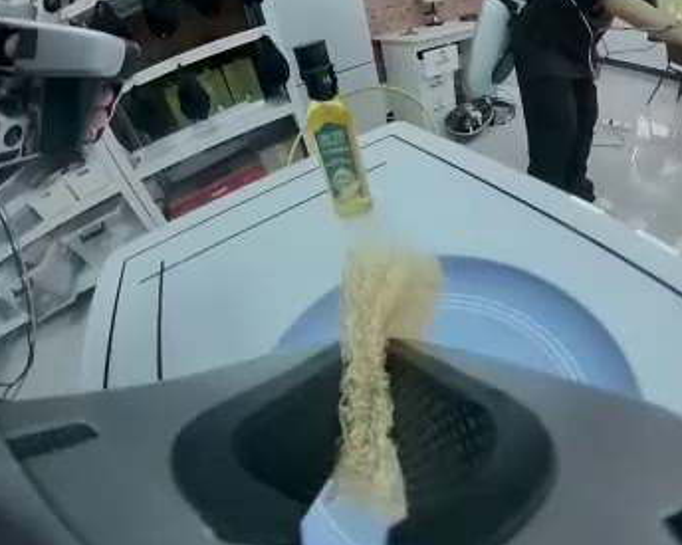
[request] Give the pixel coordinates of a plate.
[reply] (530, 327)
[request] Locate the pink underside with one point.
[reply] I can't find the pink underside in this picture.
